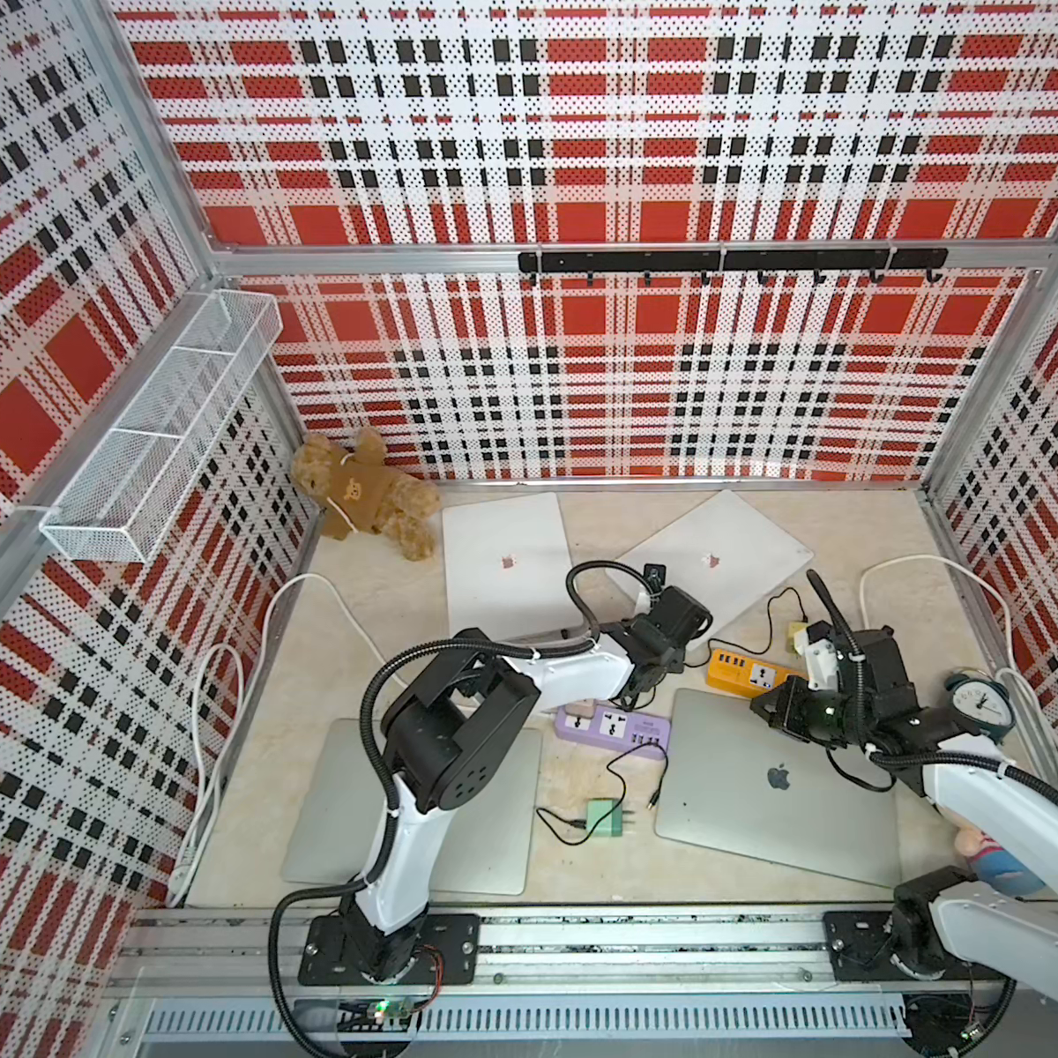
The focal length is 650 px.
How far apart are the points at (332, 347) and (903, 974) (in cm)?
116.1
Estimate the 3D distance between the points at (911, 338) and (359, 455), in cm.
94.1
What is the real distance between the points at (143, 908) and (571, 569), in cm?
67.2
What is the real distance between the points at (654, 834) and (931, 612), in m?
0.584
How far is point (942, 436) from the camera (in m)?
1.189
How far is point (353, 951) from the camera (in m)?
0.695
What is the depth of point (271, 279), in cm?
95.1
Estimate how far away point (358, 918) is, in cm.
64.0
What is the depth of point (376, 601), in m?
1.075
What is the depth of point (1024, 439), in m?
1.021
